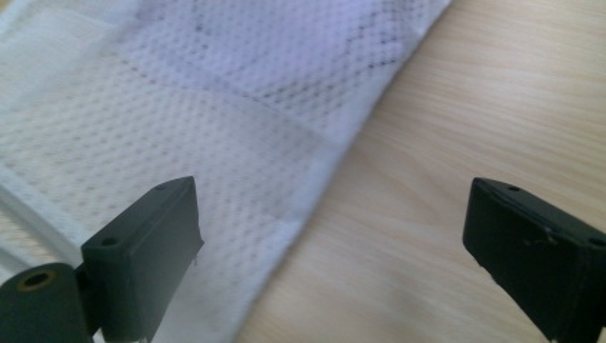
Measured from the camera, point (146, 130) is 168 millimetres away.
The distance from the camera to point (366, 59) comes out to 169 millimetres.
Seen from the camera, point (532, 282) lies at a depth of 69 millimetres.
Depth-wise, of point (303, 153) and point (159, 47), the nearer is point (303, 153).
From the camera's viewpoint, the farther of point (555, 40) and point (535, 312) is point (555, 40).
